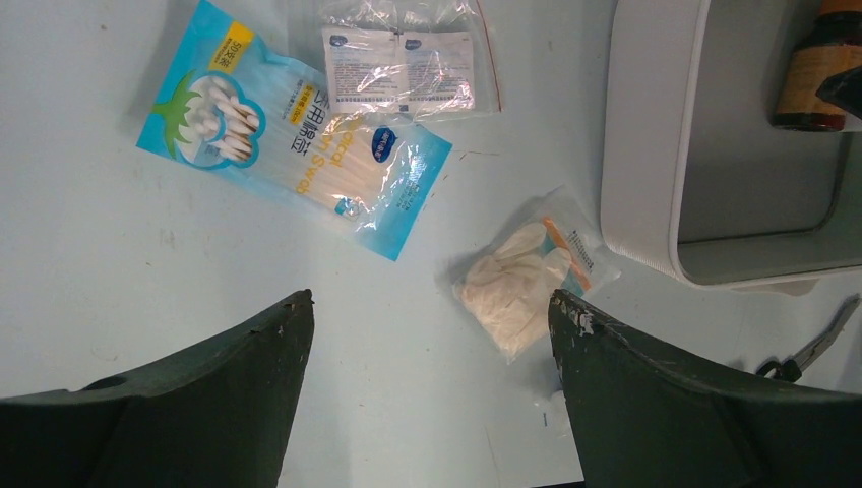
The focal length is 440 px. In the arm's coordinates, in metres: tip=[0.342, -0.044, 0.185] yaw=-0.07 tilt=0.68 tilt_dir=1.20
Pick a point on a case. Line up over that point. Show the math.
Case: at (651, 133)
Where the gripper would land: (377, 218)
Offset right in the picture ~ 0.178 m
Offset up in the picture ~ 0.058 m
Picture right, in the arm's axes = (cos(yaw), sin(yaw)) = (cos(-0.07), sin(-0.07)) = (0.998, -0.070)
Picture up, in the arm's axes = (-sin(yaw), cos(yaw)) = (0.070, 0.998)
Move = offset right * picture right + offset up * picture up = 0.178 * (0.998, -0.070) + 0.058 * (0.070, 0.998) = (0.182, 0.045) m
Goal = tip + move = (0.342, -0.044) + (0.182, 0.045) = (0.524, 0.001) m
Distance to move = sqrt(0.182**2 + 0.045**2) = 0.187 m
Already lined up (within 0.02 m)? 0.187 >= 0.02, so no
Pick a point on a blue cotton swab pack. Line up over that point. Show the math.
Blue cotton swab pack: at (296, 151)
Where the gripper would land: (377, 218)
Offset right in the picture ~ -0.050 m
Offset up in the picture ~ 0.048 m
Picture right, in the arm's axes = (cos(yaw), sin(yaw)) = (cos(-0.07), sin(-0.07)) = (0.998, -0.070)
Picture up, in the arm's axes = (-sin(yaw), cos(yaw)) = (0.070, 0.998)
Move = offset right * picture right + offset up * picture up = -0.050 * (0.998, -0.070) + 0.048 * (0.070, 0.998) = (-0.047, 0.051) m
Goal = tip + move = (0.342, -0.044) + (-0.047, 0.051) = (0.295, 0.007) m
Distance to move = sqrt((-0.047)**2 + 0.051**2) = 0.069 m
Already lined up (within 0.02 m)? 0.069 >= 0.02, so no
